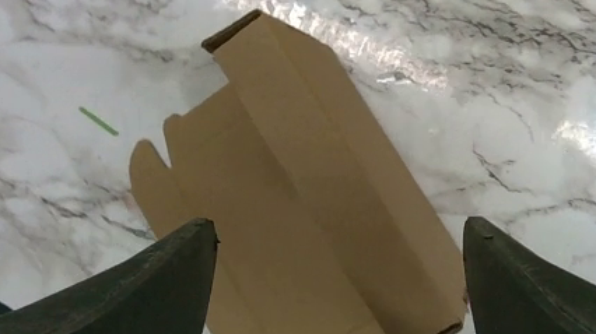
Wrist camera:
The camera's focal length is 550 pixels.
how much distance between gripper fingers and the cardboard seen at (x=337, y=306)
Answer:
Around 0.134 m
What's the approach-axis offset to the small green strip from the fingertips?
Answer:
Around 0.135 m
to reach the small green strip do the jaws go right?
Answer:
No
